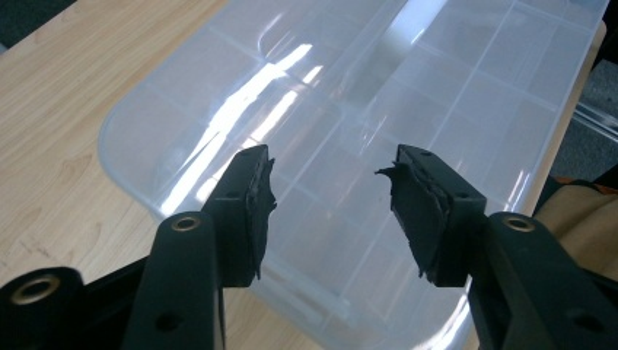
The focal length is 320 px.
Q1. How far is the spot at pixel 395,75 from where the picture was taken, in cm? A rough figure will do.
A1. around 39 cm

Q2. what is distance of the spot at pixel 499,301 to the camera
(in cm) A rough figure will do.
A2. around 7 cm

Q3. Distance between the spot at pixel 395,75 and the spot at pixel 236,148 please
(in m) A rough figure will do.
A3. around 0.21 m

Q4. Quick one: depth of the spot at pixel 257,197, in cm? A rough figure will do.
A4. around 9 cm

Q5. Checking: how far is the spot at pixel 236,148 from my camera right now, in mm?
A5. around 340 mm

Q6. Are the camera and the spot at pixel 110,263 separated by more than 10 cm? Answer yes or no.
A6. yes

